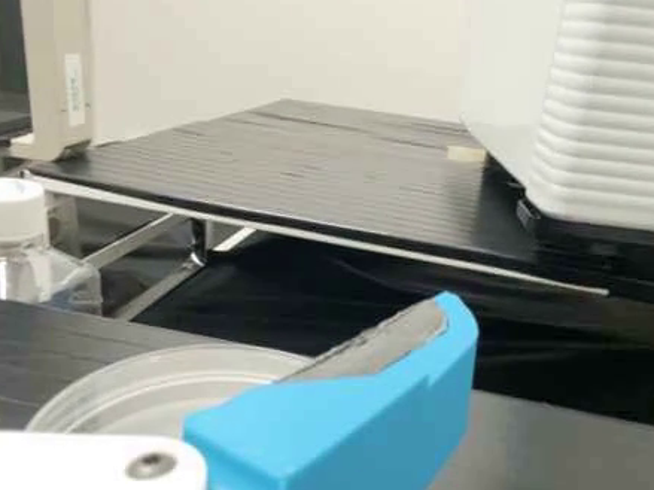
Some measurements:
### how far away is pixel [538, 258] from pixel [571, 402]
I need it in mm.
301 millimeters or so.

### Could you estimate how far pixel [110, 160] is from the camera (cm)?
The camera is 56.6 centimeters from pixel [110, 160].

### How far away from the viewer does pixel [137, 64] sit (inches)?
Roughly 52.6 inches.

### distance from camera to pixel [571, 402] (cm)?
Around 66.1 centimeters.

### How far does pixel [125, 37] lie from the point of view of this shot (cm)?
Estimated at 132.5 centimeters.

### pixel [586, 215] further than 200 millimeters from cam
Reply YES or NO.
YES

